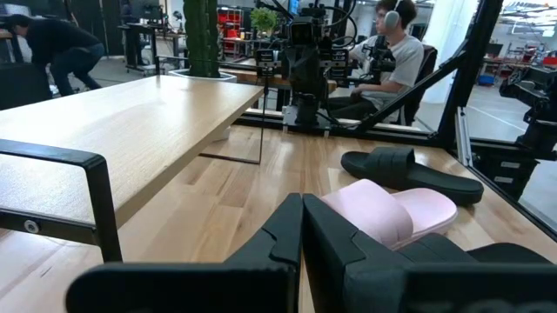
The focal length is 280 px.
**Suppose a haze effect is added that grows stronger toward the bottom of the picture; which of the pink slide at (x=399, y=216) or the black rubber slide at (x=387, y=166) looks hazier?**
The pink slide.

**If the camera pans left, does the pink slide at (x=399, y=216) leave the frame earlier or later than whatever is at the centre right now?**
Earlier.

